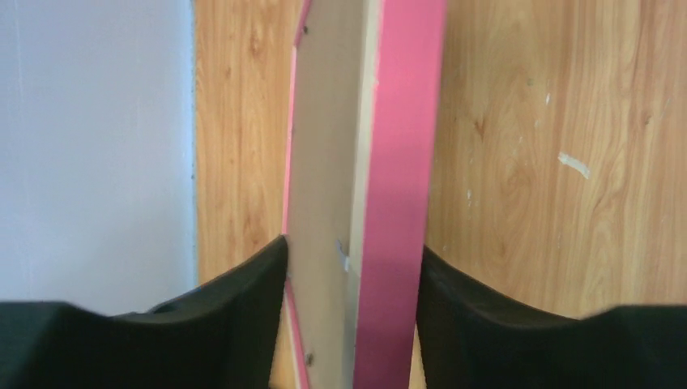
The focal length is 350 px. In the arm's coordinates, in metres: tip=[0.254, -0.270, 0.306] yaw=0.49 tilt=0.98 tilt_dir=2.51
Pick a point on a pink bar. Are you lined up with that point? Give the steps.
Pink bar: pixel (411, 23)
Where the gripper would land if lowered vertically: (488, 211)
Offset right in the image: about 0.044 m (measured in the arm's xy plane; from this camera angle, the point appears left of the landing spot)
Offset up in the image: about 0.066 m
Image right, in the arm's axes = (cos(yaw), sin(yaw)) = (cos(0.49), sin(0.49)) = (0.882, 0.471)
Image up, in the arm's axes = (-sin(yaw), cos(yaw)) = (-0.471, 0.882)
Move = offset right * image right + offset up * image up = 0.044 * (0.882, 0.471) + 0.066 * (-0.471, 0.882) = (0.008, 0.079) m
Goal = tip + move = (0.254, -0.270) + (0.008, 0.079) = (0.262, -0.191) m
Length of the move = sqrt(0.008^2 + 0.079^2) = 0.079 m
Lined up (within 0.02 m)? 0.079 >= 0.02, so no
